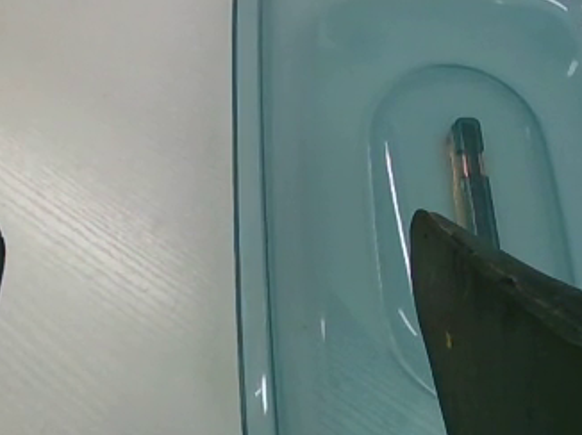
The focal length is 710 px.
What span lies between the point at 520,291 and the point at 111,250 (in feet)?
0.942

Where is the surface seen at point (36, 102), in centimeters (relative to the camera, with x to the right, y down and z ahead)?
(-14.3, -6.4, 38.2)

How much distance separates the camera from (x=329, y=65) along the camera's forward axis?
0.393m

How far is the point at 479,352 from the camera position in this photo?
11.3 centimetres

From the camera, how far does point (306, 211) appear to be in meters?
0.368

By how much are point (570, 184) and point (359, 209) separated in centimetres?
11.2

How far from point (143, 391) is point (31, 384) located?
0.055 meters

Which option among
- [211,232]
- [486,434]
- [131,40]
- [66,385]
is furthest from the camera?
[131,40]

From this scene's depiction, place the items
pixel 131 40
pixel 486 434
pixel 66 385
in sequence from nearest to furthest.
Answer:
pixel 486 434, pixel 66 385, pixel 131 40

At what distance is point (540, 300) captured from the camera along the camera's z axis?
9.9 cm

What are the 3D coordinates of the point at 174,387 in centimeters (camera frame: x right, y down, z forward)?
(-5.6, 8.1, 34.3)

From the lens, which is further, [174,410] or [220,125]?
[220,125]

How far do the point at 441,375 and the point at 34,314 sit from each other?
26.5 cm

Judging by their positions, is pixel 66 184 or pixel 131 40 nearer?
pixel 66 184

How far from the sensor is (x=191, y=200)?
1.217ft

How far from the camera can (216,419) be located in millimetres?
340

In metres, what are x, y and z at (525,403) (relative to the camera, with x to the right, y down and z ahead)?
(0.030, 0.024, 0.096)

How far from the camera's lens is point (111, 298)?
13.89 inches

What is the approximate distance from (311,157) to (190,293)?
0.095 metres

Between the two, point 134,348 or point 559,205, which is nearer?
point 134,348

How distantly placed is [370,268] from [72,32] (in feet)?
0.709

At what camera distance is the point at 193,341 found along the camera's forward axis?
13.77 inches

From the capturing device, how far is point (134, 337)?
1.142 ft
